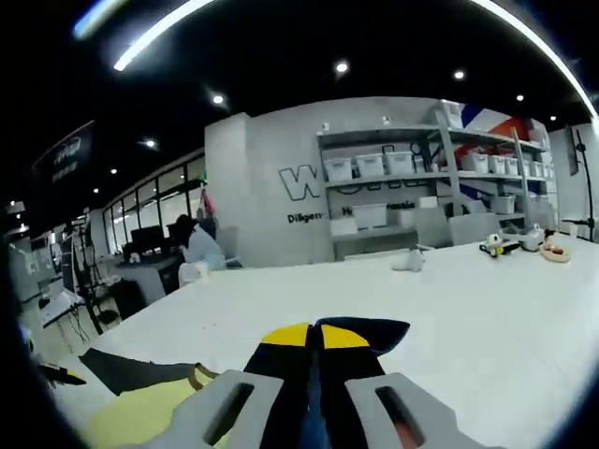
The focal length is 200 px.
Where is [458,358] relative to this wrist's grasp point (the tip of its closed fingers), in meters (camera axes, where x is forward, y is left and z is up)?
(0.100, -0.254, -0.168)

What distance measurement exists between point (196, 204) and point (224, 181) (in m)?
1.37

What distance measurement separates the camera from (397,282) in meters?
0.62

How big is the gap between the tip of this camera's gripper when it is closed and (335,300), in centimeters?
47.8

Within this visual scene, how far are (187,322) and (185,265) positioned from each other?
1585mm

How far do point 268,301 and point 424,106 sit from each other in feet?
10.66

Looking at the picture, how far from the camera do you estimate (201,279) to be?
0.94 meters

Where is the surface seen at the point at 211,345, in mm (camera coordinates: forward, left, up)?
(386, 244, -272)

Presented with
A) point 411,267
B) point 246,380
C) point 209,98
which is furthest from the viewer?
point 209,98

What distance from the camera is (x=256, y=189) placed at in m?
2.59

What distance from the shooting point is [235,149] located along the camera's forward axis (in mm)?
2389

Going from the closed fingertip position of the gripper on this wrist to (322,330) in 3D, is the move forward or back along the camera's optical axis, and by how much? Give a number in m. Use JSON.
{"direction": "back", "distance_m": 0.029}

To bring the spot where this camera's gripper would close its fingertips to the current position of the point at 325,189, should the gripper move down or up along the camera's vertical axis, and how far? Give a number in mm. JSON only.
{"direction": "up", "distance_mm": 502}

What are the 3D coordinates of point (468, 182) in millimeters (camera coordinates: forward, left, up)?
(2216, -2381, 781)

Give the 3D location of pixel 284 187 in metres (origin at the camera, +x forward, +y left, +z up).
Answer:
(2.618, 0.356, 0.636)

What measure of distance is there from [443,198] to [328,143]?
62.64 inches

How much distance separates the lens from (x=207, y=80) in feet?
5.62

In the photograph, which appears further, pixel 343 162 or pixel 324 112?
pixel 324 112

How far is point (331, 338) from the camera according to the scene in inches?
3.50

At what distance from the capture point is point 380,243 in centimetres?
239.0

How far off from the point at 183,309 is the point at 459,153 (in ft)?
11.23

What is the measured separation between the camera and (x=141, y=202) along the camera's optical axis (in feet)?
11.76

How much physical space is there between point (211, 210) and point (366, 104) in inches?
104.32

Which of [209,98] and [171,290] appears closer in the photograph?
[171,290]

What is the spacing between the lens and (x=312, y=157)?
2.52 meters

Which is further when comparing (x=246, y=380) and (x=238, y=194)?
(x=238, y=194)

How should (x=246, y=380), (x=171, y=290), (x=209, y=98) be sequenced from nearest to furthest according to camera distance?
(x=246, y=380) < (x=171, y=290) < (x=209, y=98)
